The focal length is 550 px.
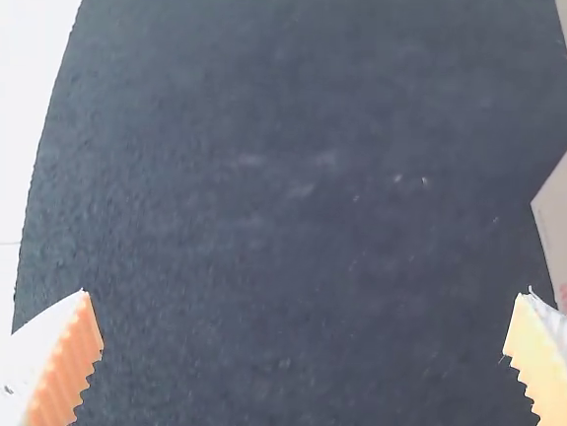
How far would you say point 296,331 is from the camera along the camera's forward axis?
1.121ft

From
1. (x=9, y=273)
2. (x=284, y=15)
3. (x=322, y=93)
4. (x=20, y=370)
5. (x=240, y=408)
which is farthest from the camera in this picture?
(x=284, y=15)

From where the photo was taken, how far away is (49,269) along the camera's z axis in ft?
1.19

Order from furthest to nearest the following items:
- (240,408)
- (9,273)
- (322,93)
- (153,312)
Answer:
(322,93) > (9,273) > (153,312) > (240,408)

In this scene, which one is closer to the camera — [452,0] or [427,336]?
[427,336]

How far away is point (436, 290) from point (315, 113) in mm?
165

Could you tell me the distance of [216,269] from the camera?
362mm

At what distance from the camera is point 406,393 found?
32.1 centimetres

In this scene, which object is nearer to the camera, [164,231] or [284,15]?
[164,231]

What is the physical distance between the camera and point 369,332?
34.0 centimetres

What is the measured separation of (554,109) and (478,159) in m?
0.10

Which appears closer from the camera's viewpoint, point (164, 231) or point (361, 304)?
point (361, 304)

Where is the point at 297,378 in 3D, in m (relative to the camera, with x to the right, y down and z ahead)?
(0.008, 0.103, 0.328)

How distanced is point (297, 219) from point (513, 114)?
208 millimetres

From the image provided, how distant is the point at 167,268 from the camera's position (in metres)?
0.36

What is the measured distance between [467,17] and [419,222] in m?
0.24

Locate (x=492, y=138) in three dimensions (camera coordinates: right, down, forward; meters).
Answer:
(0.168, -0.061, 0.409)

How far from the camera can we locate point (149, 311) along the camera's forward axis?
348 mm

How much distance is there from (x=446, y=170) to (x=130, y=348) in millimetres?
261

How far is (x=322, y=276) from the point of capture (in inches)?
14.11

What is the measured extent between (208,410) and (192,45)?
0.31m

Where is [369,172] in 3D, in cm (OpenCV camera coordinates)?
(6.2, -3.0, 39.5)

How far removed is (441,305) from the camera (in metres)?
0.35
